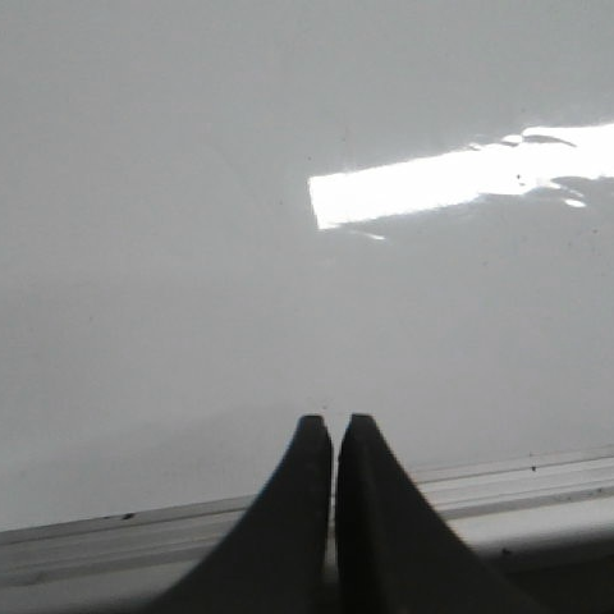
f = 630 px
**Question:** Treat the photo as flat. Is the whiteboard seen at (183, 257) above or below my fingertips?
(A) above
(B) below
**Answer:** (A) above

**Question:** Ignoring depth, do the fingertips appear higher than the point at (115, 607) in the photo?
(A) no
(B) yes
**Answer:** (B) yes

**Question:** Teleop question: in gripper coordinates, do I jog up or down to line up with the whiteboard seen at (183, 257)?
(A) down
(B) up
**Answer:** (B) up

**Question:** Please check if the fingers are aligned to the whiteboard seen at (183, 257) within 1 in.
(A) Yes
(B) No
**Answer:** (B) No

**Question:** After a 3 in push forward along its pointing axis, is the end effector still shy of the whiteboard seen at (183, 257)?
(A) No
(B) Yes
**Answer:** (A) No

